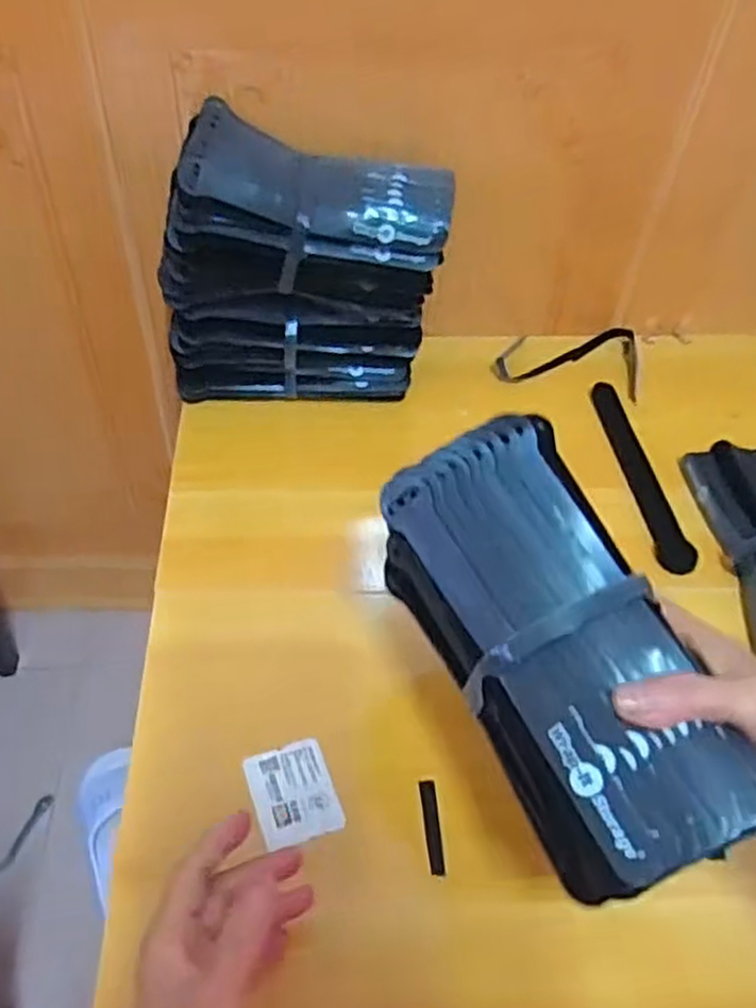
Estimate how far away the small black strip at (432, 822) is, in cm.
46.3
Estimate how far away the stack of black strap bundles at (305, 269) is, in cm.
63.5
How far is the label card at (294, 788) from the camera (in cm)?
47.7
